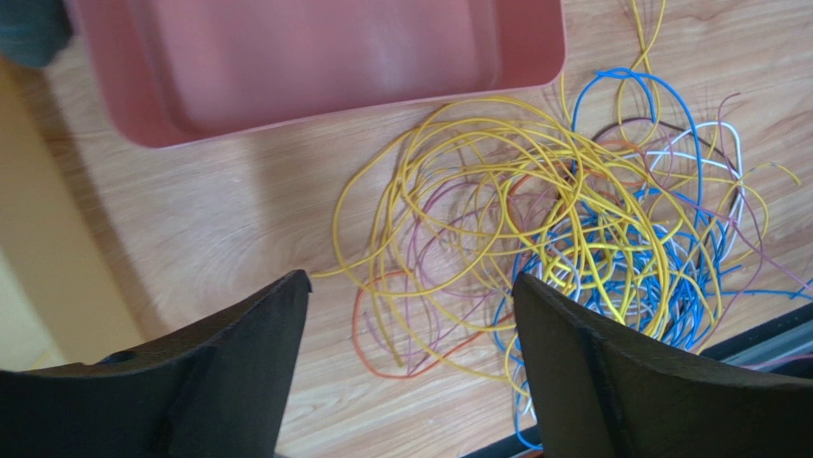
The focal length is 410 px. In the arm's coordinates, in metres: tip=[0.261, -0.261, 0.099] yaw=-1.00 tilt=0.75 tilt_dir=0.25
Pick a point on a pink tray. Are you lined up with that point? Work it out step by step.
Pink tray: at (216, 67)
Where the gripper would land if lowered vertically: (367, 239)
Offset right in the picture ~ -0.073 m
Offset up in the picture ~ 0.088 m
Picture right, in the arm's axes = (cos(yaw), sin(yaw)) = (cos(-1.00), sin(-1.00)) = (0.540, -0.841)
Picture up, in the arm's axes = (-sin(yaw), cos(yaw)) = (0.841, 0.540)
Move = offset right * picture right + offset up * picture up = -0.073 * (0.540, -0.841) + 0.088 * (0.841, 0.540) = (0.035, 0.109) m
New position = tip + move = (0.261, -0.261) + (0.035, 0.109) = (0.296, -0.152) m
Length of the move = sqrt(0.035**2 + 0.109**2) = 0.114 m
Lined up (within 0.02 m)? 0.114 >= 0.02, so no
